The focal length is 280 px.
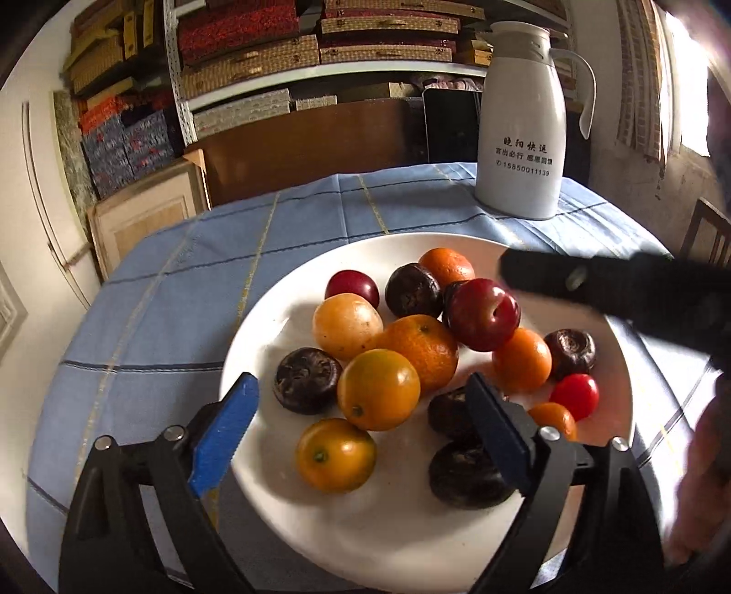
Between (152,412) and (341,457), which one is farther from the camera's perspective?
(152,412)

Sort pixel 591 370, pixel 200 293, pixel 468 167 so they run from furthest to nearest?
pixel 468 167 > pixel 200 293 > pixel 591 370

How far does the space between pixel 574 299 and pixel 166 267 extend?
1.450ft

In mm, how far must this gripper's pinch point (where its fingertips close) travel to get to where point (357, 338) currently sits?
29

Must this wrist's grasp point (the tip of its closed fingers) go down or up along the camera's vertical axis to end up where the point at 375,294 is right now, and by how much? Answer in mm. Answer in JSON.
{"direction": "up", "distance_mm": 40}

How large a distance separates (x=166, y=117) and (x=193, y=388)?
1233 millimetres

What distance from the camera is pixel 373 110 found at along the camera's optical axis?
0.905 meters

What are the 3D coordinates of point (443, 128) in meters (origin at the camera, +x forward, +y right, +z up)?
(0.909, 0.318, 0.668)

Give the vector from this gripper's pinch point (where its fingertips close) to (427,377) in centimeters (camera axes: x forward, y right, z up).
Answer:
(0.5, 3.3, -0.4)

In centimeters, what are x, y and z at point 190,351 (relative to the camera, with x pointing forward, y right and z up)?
(21.2, -15.1, -4.5)

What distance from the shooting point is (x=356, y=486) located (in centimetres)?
10.7

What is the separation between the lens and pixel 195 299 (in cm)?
26.7

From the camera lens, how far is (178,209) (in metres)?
0.891

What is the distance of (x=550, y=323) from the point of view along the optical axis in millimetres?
181

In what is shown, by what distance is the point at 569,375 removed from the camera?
13.4 cm

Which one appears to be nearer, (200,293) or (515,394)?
(515,394)

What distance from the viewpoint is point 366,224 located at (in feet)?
1.171

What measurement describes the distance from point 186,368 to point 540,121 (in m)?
0.485

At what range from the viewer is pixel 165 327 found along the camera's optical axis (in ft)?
0.783

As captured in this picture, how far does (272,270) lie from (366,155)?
89.9 cm

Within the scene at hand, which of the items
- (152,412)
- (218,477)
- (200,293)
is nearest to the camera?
(218,477)

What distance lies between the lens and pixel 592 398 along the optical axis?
11.1cm

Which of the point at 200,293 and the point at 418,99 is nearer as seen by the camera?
the point at 200,293

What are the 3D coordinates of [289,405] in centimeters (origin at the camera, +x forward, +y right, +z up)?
(14.4, -4.0, -5.7)

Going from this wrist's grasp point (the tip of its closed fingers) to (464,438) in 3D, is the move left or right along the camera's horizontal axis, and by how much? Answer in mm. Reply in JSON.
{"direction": "right", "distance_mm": 47}

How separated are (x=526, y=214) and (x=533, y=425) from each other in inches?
14.39

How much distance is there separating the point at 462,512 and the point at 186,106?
129.4 centimetres
